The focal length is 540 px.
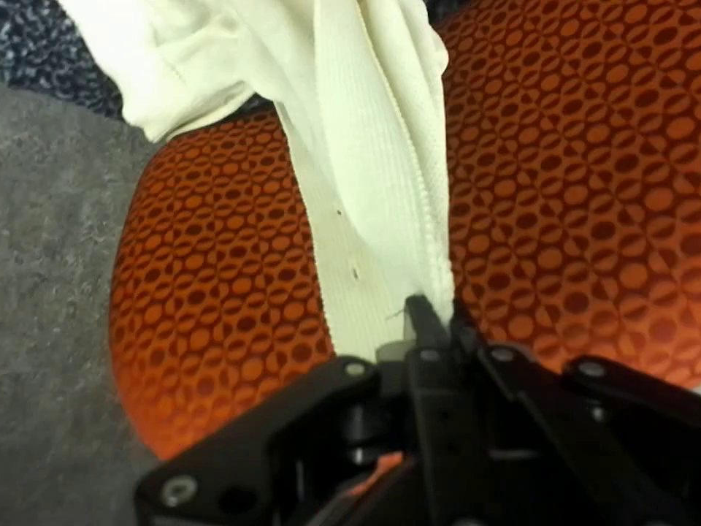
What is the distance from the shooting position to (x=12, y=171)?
111.9 cm

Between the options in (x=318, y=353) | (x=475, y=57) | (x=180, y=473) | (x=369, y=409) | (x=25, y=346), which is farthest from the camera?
(x=25, y=346)

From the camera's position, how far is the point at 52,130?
1079mm

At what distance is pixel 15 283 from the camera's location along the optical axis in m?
1.292

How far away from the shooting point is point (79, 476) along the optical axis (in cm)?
181.2

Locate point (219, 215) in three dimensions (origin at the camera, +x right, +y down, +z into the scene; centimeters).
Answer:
(-10.0, -3.6, 40.7)

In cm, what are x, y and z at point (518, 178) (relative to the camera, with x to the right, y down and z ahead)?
(10.5, -5.3, 34.0)

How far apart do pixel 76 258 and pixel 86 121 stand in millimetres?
356

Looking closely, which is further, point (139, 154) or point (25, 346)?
point (25, 346)

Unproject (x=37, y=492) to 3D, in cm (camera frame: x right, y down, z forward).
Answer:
(-109.8, 80.6, 184.5)

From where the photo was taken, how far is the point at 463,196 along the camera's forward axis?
13.71 inches

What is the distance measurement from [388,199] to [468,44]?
0.301m

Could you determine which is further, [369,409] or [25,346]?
[25,346]

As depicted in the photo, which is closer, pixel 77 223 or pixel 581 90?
pixel 581 90

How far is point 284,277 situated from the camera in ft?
1.180

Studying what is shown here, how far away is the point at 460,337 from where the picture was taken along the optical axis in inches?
5.55

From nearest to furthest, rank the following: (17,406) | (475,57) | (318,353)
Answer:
1. (318,353)
2. (475,57)
3. (17,406)

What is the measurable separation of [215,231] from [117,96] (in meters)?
0.186

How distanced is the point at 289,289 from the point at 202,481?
0.875 ft

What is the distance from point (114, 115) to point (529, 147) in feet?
1.223

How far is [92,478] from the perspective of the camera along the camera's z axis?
183.3 cm

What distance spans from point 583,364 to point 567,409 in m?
0.026

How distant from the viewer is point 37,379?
4.913 feet
